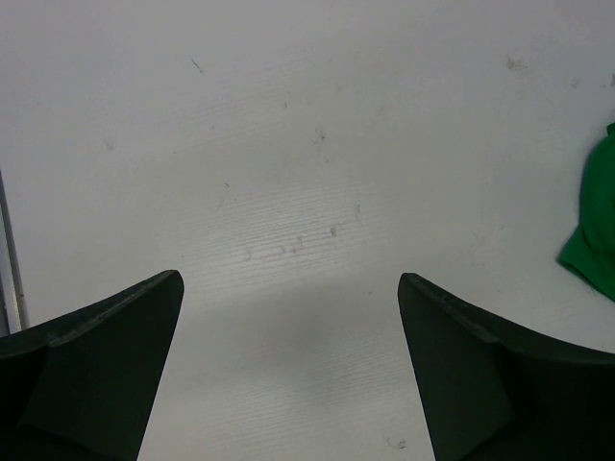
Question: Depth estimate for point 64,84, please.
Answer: Point 64,84 sits about 341mm away.

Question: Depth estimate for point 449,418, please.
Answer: Point 449,418 sits about 101mm away.

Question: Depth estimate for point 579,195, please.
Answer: Point 579,195 sits about 335mm away.

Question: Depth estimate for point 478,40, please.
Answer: Point 478,40 sits about 347mm away.

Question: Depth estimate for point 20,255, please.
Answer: Point 20,255 sits about 327mm away.

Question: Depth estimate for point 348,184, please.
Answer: Point 348,184 sits about 335mm away.

